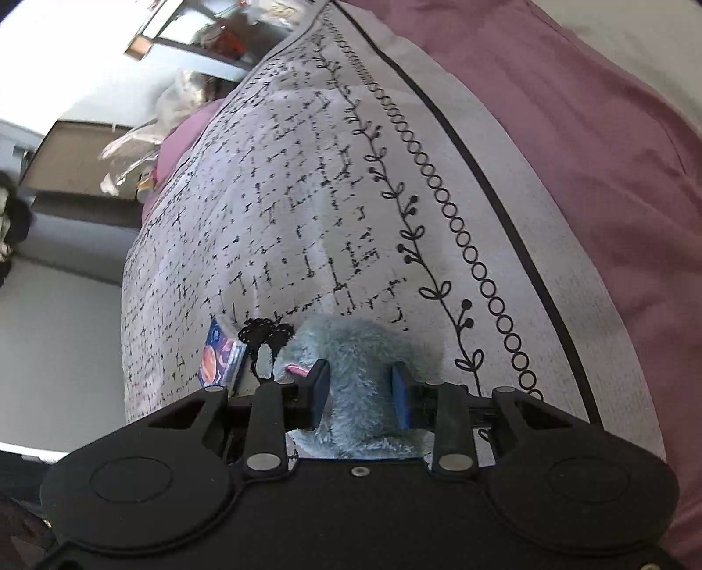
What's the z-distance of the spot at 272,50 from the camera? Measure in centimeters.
40.3 centimeters or so.
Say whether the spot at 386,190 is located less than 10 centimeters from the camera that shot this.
no
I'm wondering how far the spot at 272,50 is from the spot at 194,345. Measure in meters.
Around 0.448 meters, point to point.
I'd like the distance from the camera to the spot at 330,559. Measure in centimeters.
Approximately 3.5 centimeters.
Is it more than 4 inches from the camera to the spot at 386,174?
yes
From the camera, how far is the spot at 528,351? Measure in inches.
Somewhere near 6.1 inches.
